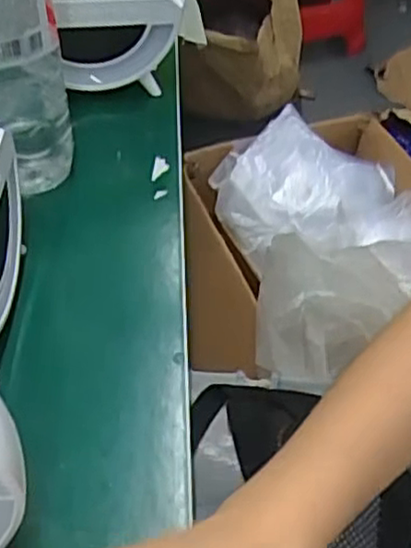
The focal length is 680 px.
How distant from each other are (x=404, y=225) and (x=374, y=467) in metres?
0.860

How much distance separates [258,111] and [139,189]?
1059 millimetres

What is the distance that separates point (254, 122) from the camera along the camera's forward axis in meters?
1.555

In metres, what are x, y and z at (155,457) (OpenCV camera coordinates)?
(-0.026, 0.096, 0.366)

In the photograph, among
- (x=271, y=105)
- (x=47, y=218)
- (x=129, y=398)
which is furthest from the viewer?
(x=271, y=105)

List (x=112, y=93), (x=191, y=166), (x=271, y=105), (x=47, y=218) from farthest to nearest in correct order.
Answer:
(x=271, y=105) > (x=191, y=166) > (x=112, y=93) > (x=47, y=218)

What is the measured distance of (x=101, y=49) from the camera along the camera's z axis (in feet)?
1.750

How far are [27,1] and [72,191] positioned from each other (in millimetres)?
151

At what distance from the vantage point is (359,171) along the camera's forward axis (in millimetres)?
1215

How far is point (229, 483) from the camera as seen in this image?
1.843 feet

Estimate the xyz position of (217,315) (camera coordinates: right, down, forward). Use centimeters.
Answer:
(2.1, 6.7, 110.8)

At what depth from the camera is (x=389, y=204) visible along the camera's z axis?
1.142 meters

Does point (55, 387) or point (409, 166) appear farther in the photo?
point (409, 166)

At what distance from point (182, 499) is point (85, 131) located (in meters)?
0.305

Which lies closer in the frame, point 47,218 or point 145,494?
point 145,494

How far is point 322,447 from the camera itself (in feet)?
1.029

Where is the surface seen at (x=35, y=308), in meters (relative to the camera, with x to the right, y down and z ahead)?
(-0.105, 0.021, 0.434)

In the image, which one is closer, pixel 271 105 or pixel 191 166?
pixel 191 166

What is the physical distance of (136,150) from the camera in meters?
0.527

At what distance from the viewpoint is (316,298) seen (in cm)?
78.6

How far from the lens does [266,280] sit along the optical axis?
877 millimetres

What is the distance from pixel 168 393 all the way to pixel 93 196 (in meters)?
0.179

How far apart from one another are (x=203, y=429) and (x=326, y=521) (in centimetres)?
30.3
